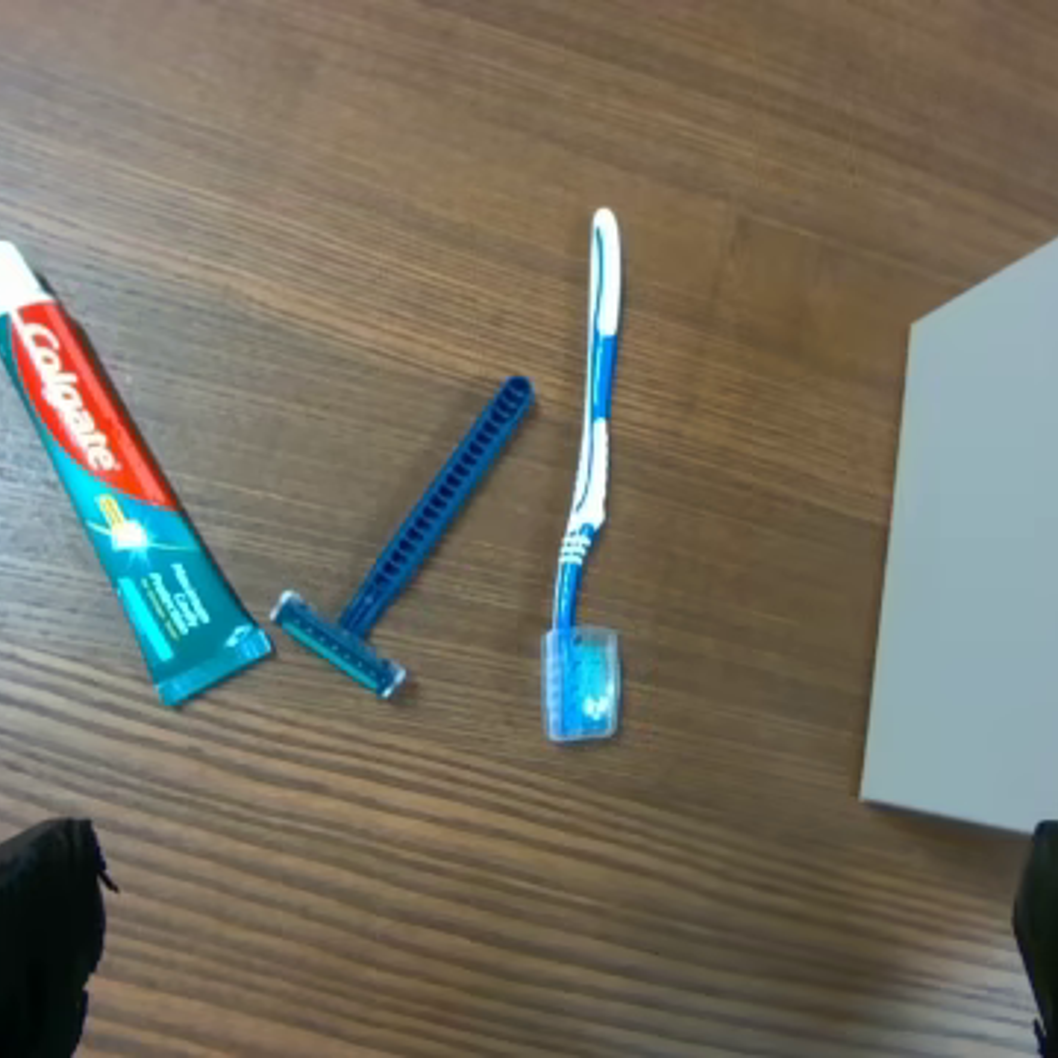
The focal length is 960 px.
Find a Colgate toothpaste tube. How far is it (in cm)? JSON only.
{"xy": [201, 636], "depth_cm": 28.4}
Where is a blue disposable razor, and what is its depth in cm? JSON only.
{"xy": [339, 642], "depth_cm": 29.3}
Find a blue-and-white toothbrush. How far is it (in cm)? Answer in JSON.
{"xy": [580, 648], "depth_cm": 31.4}
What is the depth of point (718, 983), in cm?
31.4
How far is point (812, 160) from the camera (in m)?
0.378
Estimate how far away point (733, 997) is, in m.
0.314
